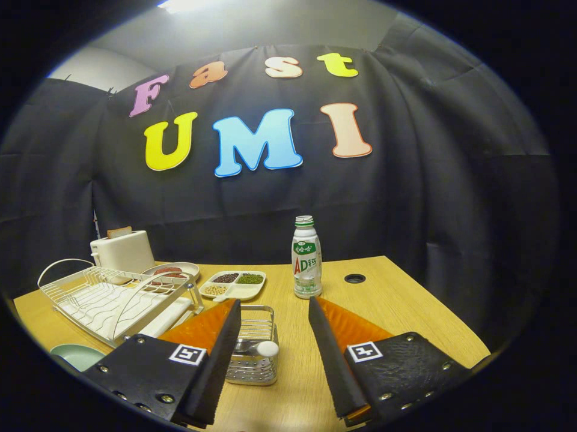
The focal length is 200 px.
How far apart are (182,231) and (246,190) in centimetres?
33.8

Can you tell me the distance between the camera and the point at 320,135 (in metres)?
0.700

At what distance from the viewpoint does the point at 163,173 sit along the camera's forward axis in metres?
0.718

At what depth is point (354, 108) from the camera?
2.244 feet

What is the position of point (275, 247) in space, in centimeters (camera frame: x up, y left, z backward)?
(-13.6, 4.8, -73.4)

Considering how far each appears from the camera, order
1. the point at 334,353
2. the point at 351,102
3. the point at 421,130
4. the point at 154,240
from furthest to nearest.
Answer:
1. the point at 154,240
2. the point at 351,102
3. the point at 421,130
4. the point at 334,353

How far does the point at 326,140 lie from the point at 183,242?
2.470 feet

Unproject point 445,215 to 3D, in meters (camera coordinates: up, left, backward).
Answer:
(0.012, -0.576, -0.553)

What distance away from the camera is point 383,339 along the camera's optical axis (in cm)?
7.2

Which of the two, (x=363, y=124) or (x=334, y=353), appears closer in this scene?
(x=334, y=353)

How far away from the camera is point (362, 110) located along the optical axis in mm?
682

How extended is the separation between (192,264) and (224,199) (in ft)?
1.010

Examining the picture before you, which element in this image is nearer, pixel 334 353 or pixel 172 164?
pixel 334 353

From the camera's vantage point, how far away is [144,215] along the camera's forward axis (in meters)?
0.729

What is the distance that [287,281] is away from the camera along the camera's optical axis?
495 mm

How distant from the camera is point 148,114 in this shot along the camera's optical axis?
692mm

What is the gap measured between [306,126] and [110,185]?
102.6cm

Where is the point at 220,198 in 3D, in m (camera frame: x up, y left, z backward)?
(0.080, 0.259, -0.726)

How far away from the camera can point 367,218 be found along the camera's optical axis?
2.342ft

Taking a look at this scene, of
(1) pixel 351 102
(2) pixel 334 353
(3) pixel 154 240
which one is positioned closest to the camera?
(2) pixel 334 353

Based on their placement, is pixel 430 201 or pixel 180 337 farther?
pixel 430 201

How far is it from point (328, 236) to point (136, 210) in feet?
2.850

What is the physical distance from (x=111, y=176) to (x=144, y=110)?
17.50 inches
